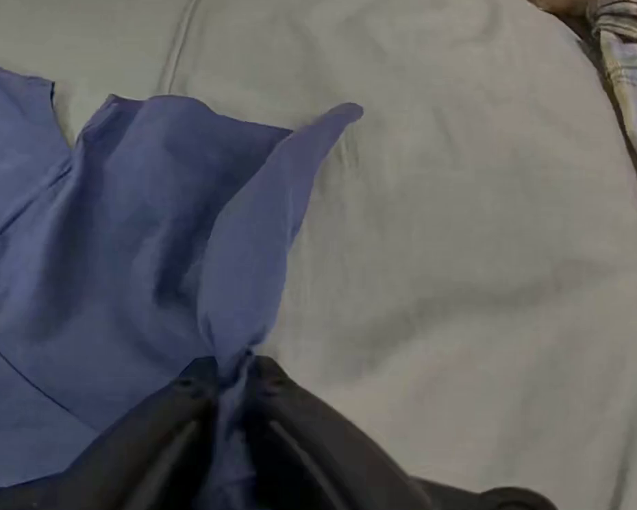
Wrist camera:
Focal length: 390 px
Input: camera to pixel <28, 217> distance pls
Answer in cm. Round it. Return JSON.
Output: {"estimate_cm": 15}
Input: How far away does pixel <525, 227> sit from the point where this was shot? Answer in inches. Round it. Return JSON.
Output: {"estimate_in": 8}
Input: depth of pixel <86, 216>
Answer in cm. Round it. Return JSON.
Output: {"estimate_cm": 16}
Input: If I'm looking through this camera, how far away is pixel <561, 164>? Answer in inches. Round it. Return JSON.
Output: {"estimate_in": 9}
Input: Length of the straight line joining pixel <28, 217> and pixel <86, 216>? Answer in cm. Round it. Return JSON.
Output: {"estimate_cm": 3}
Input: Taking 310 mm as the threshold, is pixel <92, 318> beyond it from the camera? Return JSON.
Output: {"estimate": false}
